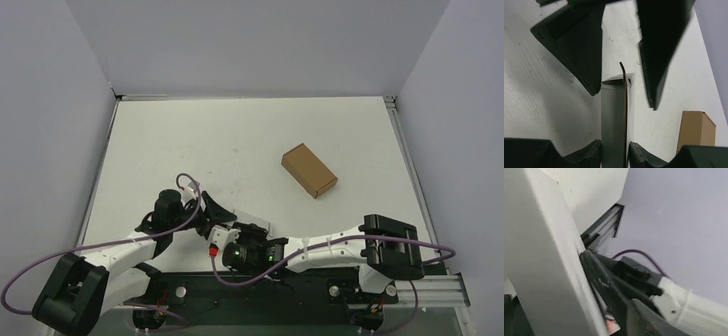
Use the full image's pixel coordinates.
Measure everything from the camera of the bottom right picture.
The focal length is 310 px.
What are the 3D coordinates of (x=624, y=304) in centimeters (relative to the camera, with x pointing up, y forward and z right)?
(-3.2, 18.8, 0.5)

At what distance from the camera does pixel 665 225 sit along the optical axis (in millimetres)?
820

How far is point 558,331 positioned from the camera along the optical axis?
14.4 cm

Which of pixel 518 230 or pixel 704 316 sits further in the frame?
pixel 704 316

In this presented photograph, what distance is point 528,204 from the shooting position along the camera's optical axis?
0.137 meters

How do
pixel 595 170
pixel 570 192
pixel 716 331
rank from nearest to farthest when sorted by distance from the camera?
pixel 570 192, pixel 595 170, pixel 716 331

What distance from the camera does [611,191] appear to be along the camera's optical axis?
2.056 ft

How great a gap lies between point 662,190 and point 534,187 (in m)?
0.681

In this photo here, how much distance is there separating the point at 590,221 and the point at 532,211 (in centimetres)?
40.6

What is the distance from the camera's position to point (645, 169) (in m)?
0.781

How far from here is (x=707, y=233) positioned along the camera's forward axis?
0.805 metres

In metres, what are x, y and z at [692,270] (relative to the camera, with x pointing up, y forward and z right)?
(-0.050, 0.847, 0.202)

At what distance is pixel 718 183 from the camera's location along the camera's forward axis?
757 millimetres

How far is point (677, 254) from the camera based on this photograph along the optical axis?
84.1cm

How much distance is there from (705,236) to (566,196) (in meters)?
0.519

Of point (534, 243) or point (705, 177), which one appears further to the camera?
point (705, 177)

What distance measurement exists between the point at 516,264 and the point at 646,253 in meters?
0.738

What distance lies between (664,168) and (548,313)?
68.7 cm

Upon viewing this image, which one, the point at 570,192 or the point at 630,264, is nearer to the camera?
the point at 570,192

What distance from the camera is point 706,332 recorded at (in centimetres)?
52.4

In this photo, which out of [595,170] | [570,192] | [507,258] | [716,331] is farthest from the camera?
[716,331]

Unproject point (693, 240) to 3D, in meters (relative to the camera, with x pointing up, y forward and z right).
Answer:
(0.028, 0.819, 0.196)

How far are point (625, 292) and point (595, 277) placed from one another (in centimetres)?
2.8
